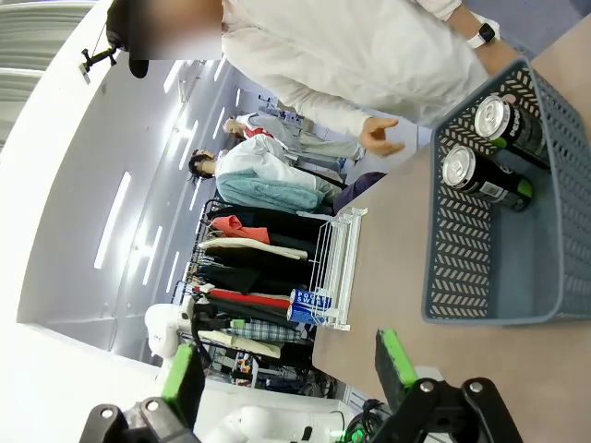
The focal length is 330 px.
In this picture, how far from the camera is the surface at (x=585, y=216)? 25.1 centimeters
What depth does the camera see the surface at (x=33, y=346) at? 116.0 centimeters
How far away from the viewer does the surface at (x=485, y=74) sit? 56.3 centimeters
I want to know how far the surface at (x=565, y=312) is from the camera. 22.0 centimeters
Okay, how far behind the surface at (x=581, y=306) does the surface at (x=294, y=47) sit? 37.8 centimeters
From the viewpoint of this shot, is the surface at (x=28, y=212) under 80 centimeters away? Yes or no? No
